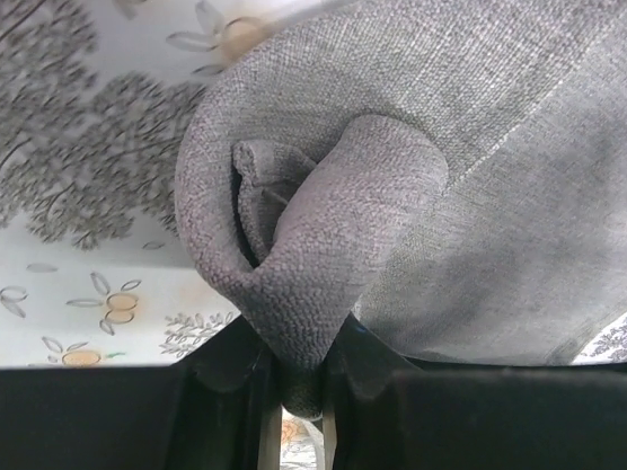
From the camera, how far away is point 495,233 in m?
0.17

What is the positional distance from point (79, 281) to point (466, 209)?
0.13 metres

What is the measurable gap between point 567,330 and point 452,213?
136 mm

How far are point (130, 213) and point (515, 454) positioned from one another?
0.384 ft

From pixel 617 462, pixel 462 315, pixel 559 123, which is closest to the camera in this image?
pixel 617 462

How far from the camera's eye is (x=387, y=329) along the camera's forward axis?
0.643ft

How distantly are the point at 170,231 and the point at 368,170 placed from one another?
0.06 metres

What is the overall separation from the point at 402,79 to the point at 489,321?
0.475 feet

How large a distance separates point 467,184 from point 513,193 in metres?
0.02

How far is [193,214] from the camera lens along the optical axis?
11.0cm

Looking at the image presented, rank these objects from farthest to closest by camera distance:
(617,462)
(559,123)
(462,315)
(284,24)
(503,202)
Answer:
(462,315) → (503,202) → (559,123) → (284,24) → (617,462)

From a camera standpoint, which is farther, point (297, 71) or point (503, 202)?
point (503, 202)

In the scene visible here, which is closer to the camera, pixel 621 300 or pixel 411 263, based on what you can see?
pixel 411 263

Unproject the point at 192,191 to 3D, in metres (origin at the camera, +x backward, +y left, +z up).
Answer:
(-0.109, 0.030, 0.011)

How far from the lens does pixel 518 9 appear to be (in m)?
0.10

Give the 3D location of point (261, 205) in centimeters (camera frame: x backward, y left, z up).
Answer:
(-11.9, 1.4, 0.8)

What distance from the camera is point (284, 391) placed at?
4.08 inches

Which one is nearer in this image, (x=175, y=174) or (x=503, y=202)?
(x=175, y=174)

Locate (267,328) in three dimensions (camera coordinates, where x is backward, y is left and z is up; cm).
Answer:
(-9.2, 1.0, -2.0)

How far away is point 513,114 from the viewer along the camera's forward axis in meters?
0.12

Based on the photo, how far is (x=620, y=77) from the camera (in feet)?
0.41

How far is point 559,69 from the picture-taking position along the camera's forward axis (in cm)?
11.4

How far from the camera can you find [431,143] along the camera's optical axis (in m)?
0.12
